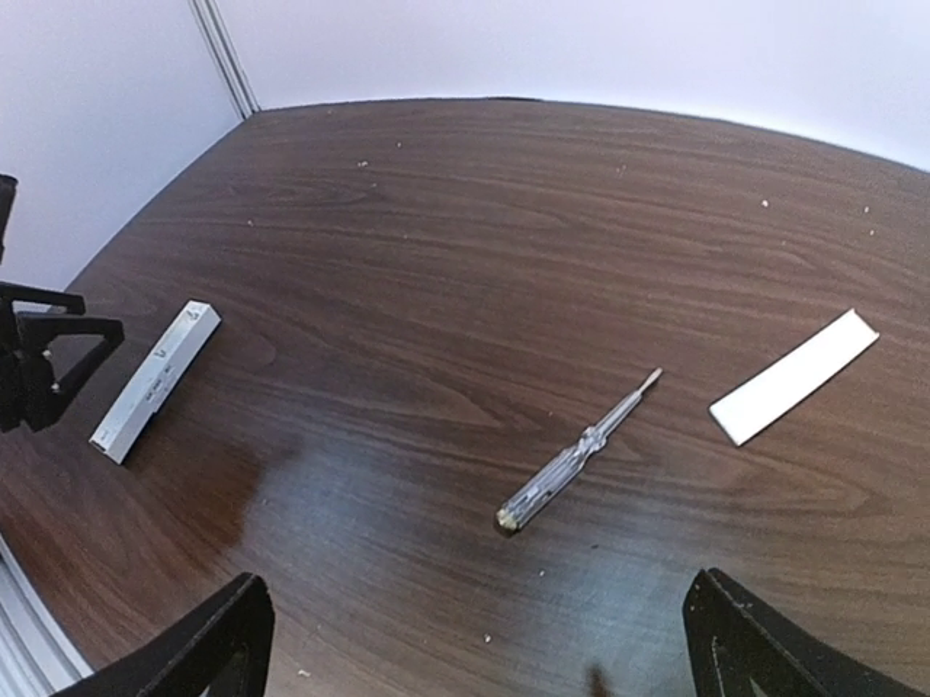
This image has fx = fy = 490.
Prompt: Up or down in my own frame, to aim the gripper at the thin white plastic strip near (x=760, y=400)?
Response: Down

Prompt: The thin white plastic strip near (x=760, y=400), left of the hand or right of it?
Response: Right

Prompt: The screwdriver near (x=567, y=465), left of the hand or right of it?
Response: Right

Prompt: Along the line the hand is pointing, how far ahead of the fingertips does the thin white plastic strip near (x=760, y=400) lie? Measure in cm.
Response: ~16.2 centimetres

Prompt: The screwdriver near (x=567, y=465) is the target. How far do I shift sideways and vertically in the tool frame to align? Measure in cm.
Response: Right 4.9 centimetres, down 7.4 centimetres

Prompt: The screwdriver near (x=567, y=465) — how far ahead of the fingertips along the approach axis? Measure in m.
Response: ~0.146 metres

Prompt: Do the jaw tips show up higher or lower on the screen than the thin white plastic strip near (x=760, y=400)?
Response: Lower

